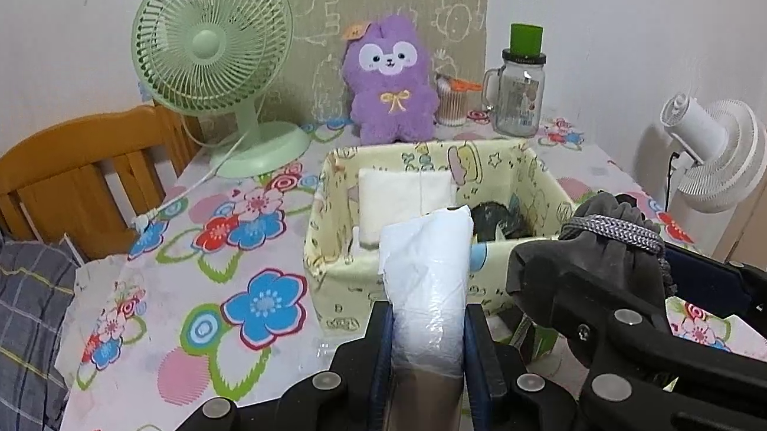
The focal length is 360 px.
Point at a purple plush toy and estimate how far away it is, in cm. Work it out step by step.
Position in the image: (384, 71)
Opposite edges: (351, 89), (429, 73)
Size in the image = sqrt((429 - 351)^2 + (89 - 73)^2) = 80 px
Actual size ≈ 12.6 cm
Depth = focal length * actual size / size in the image = 360 * 12.6 / 80 = 56.7 cm
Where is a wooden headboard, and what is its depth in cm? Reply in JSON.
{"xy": [125, 135], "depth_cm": 53.6}
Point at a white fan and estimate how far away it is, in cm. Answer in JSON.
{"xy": [722, 135], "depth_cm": 59.0}
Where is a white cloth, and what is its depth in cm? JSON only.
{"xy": [391, 196], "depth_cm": 33.5}
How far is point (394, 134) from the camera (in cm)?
55.0
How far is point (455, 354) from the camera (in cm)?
10.2
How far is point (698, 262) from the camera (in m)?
0.108
